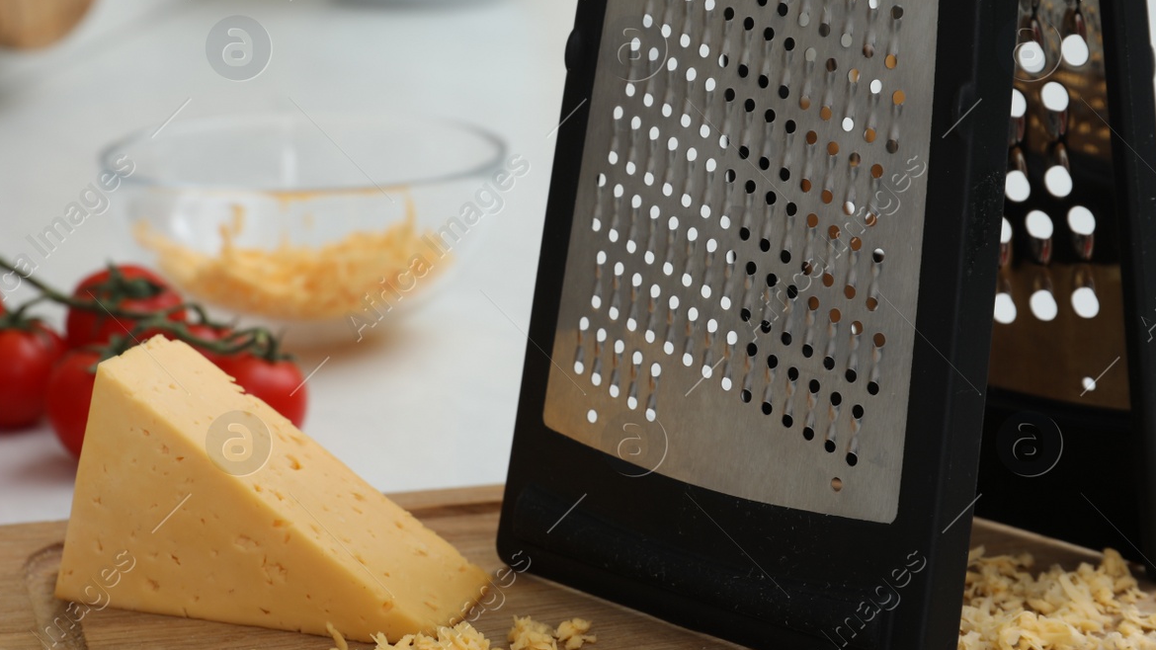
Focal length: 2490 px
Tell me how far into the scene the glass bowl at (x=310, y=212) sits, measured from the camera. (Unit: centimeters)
86.2

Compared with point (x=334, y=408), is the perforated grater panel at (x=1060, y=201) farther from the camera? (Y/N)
N

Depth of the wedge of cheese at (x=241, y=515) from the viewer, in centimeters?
62.9

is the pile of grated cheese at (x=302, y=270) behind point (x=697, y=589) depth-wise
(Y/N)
Y

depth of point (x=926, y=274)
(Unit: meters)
0.594

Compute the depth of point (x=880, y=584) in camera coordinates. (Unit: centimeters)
60.5

